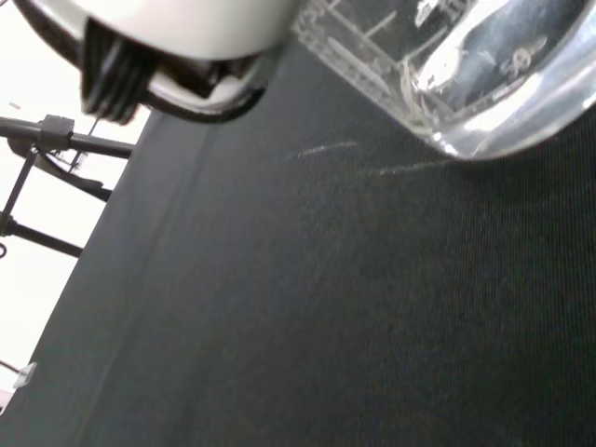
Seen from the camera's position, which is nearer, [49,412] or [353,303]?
[353,303]

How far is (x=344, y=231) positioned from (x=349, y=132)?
0.05 m

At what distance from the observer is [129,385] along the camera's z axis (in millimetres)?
262

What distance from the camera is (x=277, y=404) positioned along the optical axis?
0.518ft

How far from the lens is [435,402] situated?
11.4cm

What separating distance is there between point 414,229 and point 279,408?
61 millimetres

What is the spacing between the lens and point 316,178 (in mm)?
208

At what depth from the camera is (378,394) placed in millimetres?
128

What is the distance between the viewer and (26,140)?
0.62 m

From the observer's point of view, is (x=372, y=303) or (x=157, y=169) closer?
(x=372, y=303)

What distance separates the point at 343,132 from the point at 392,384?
108 millimetres

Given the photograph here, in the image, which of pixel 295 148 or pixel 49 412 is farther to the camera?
pixel 49 412

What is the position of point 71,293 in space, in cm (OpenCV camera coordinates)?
(-19.9, 6.0, 49.7)

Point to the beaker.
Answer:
(466, 74)

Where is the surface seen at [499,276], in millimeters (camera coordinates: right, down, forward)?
(40, 11, 116)

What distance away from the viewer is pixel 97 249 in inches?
19.74

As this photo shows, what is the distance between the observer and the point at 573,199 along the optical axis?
11.1cm

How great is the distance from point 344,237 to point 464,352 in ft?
0.21
